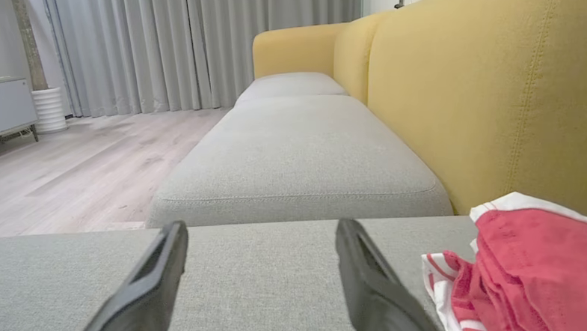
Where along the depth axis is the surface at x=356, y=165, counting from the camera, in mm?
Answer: 709 mm.
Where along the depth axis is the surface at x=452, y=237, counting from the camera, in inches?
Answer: 16.1 in.
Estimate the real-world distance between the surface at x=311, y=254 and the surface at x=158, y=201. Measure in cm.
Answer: 40.0 cm.
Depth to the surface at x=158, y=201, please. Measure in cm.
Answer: 66.2 cm.
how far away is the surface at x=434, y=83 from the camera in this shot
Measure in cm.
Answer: 83.2 cm.
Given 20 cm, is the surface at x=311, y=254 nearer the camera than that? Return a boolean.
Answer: False
